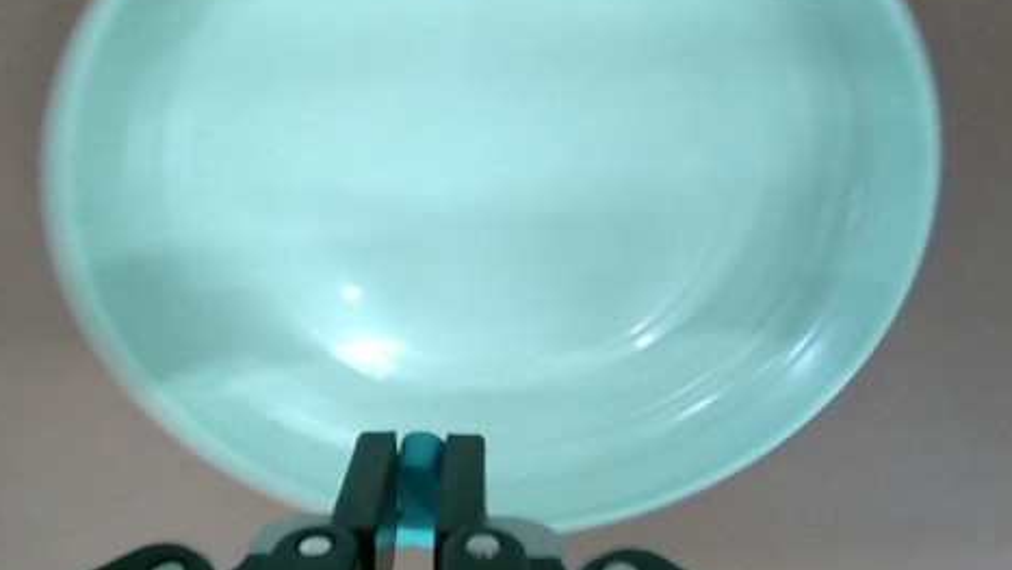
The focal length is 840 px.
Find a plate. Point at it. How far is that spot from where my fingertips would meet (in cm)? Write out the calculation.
Where the fingertips would meet: pixel (424, 486), depth ≈ 16.4 cm
Plate: pixel (501, 113), depth ≈ 19.9 cm
Ahead = object depth − fingertip depth = 19.9 − 16.4 = 3.5 cm
Right of the fingertips ≈ 1.6 cm
Down from the fingertips ≈ -7.6 cm
Distance = √(ahead² + right² + down²) = √(3.5² + 1.6² + (-7.6)²) = 8.5 cm
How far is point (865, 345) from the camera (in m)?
0.209
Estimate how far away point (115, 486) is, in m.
0.270
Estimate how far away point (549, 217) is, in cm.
21.4
